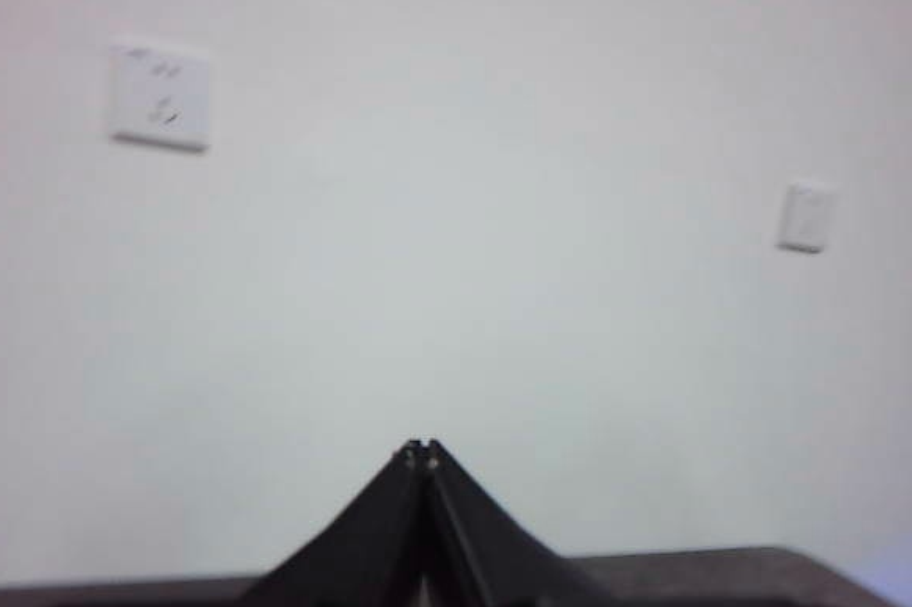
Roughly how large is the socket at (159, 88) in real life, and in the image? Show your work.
Actual size ≈ 10.0 cm
Endpoints: (156, 146), (163, 42)
Size in pixels = √((163 − 156)² + (146 − 42)²) = 104 px
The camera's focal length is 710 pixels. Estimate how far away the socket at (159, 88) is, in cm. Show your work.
Distance from the camera = focal length × actual size / size in pixels = 710 × 10.0 / 104 = 68.3 cm
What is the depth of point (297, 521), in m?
0.839
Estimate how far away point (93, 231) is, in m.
0.708
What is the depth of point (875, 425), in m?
1.159
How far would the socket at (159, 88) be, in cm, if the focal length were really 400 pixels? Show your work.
Distance from the camera = focal length × actual size / size in pixels = 400 × 10.0 / 104 = 38.5 cm
